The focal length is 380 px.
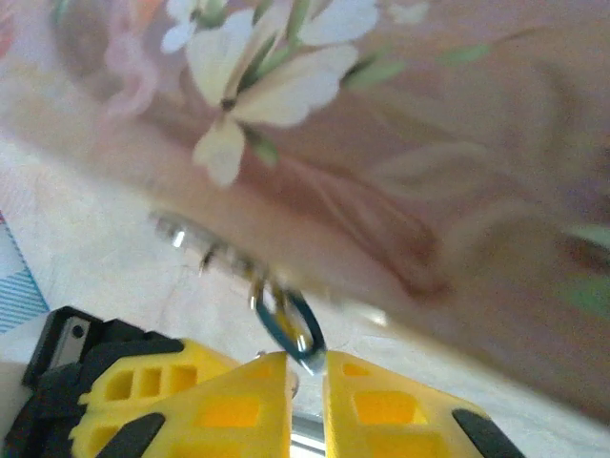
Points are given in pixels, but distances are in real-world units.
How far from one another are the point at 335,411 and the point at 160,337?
151 mm

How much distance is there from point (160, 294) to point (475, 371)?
0.317 meters

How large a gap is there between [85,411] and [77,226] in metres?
0.389

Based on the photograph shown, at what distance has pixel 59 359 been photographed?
6.41 inches

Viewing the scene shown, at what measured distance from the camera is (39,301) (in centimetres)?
68.2

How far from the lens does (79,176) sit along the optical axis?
1.347 ft

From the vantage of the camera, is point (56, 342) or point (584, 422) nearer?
point (56, 342)

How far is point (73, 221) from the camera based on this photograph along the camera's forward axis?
46.1 cm

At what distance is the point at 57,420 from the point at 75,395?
0.012 m

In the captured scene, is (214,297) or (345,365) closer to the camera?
(345,365)

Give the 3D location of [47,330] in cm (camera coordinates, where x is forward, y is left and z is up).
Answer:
(16.6, 11.3, -4.5)

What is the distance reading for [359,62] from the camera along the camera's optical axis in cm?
18.7

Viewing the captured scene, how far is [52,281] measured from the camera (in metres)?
0.579

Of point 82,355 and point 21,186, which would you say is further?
point 21,186

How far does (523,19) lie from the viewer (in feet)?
0.510

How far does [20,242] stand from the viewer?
59.4 centimetres

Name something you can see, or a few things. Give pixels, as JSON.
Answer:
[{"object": "box", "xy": [400, 124]}, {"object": "padlock", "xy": [290, 322]}]

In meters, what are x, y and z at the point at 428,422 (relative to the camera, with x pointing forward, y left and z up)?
(0.062, -0.021, -0.032)
